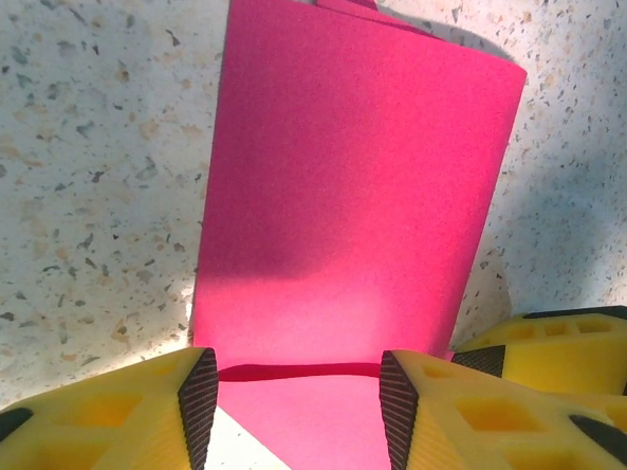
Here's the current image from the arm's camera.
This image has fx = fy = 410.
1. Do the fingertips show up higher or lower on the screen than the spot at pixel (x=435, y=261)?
lower
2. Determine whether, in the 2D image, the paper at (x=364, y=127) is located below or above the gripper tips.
above
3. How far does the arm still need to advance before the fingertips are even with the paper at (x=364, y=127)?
about 4.0 cm
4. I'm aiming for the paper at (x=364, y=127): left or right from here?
right
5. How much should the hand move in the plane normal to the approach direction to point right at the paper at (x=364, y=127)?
1.7 cm to the right / 4.4 cm up
